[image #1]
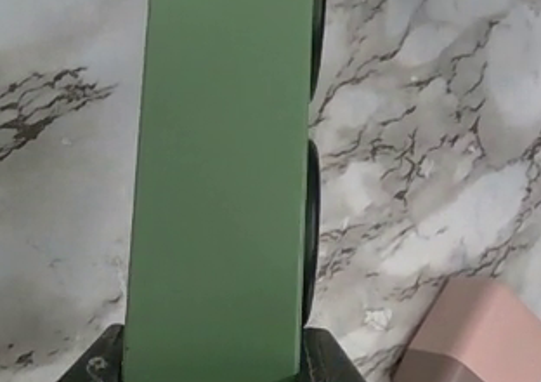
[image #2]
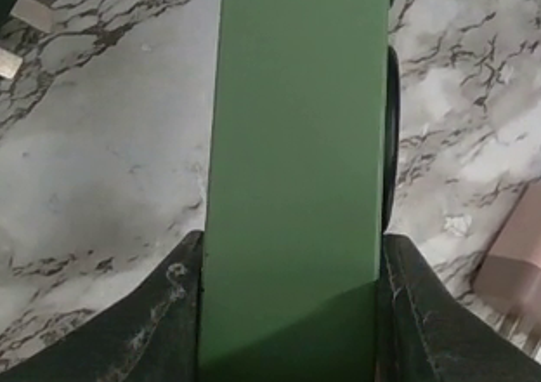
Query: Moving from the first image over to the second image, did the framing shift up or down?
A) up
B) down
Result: B
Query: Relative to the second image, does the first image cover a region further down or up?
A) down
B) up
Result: B
